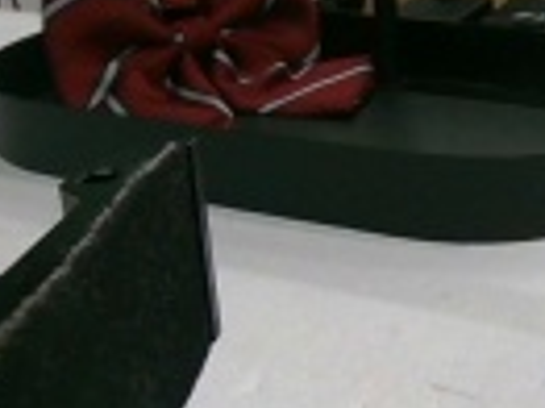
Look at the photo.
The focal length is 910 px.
1. If I'm looking through this camera, how far away is the tray at (443, 168)? [inches] Use a full sentence.
Along the camera's viewing axis, the tray at (443, 168) is 10.8 in out.
2. Guess how far the bow at (201, 47) is from the lens. [inches] Use a full sentence.
The bow at (201, 47) lies at roughly 15.7 in from the camera.
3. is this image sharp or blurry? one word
Blurry
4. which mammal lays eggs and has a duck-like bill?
the platypus
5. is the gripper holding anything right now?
No, it doesn't appear to be holding anything.
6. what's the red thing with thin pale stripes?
a bunched-up tie or bow
7. Not the pixel distance, the real one: how far is the bow at (201, 47) from the surface at (330, 347)? [inches] Use a full sentence.
The direct distance between the bow at (201, 47) and the surface at (330, 347) works out to 7.7 in.
